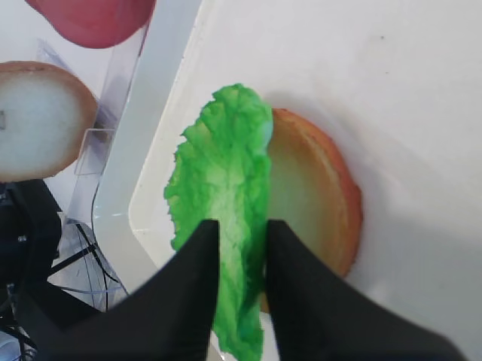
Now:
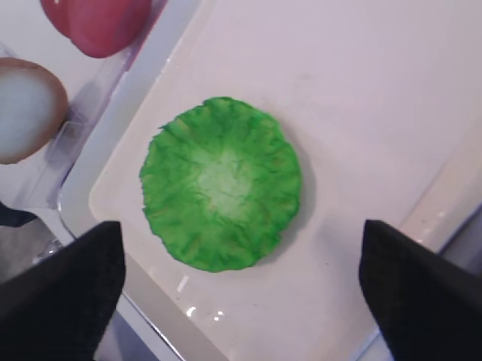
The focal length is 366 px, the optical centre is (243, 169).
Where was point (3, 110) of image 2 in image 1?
[18, 123]
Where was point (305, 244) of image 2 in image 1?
hidden
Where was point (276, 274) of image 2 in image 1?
hidden
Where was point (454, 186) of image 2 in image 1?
out of view
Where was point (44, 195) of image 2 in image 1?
[91, 204]
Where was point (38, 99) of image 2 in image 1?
[57, 105]
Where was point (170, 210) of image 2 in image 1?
hidden
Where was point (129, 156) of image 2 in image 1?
[161, 165]
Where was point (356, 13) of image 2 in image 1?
out of view
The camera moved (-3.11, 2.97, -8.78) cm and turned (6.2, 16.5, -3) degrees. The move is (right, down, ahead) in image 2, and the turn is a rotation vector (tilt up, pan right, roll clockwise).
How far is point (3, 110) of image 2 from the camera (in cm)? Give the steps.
Same point in image 1: (18, 123)
Lens distortion: small
With the camera's turn undone = (18, 123) rotated by (-6.2, -16.5, 3) degrees = (-158, 138)
Disparity in x = -158 − 3 = -161 px
Pixels from centre = -158 − 243 = -401 px
Depth = (focal length × move right − pixels from centre × move ahead) ÷ disparity = (366 × (-3.11) − (-401) × (-8.78)) ÷ (-161) = (-1138.26 − 3520.78) ÷ (-161) = -4659.04 ÷ (-161) = 28.9 cm
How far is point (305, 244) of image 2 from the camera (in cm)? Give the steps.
Same point in image 1: hidden, so can't triangulate
Estimated depth ≈ 25.2 cm
